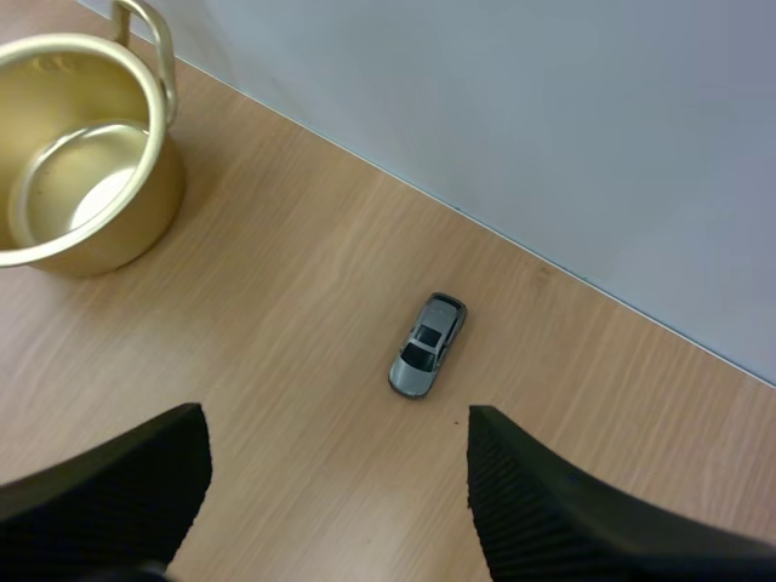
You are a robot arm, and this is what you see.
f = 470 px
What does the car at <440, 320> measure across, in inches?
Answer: It's about 1.0 inches across.
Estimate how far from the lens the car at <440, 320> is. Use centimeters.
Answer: Estimated at 28.0 centimeters.
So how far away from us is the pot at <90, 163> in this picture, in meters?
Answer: The pot at <90, 163> sits about 0.357 meters away.
